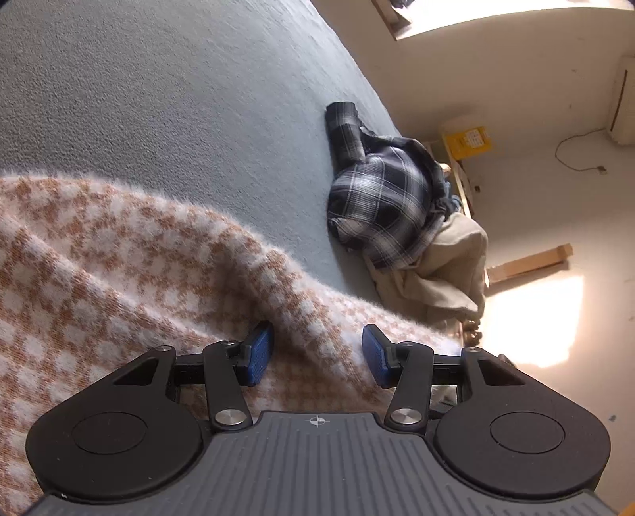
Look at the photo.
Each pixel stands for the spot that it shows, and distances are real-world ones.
- What is the distance between the spot at (540, 172) and the spot at (298, 225), measured point to point?
- 2.23 m
- depth check: the spot at (298, 225) beyond the spot at (450, 23)? (Y/N)
- N
- What's the distance to the spot at (441, 127) from the camera position?
- 1.63 m
- Camera-wise, the spot at (464, 176) or the spot at (203, 256), which is closer?
- The spot at (203, 256)
- How far is the spot at (203, 256) located from the spot at (464, 176)?
- 1.91 m
- Give the depth of the spot at (528, 253) relative to the camera.
- 1.60 m
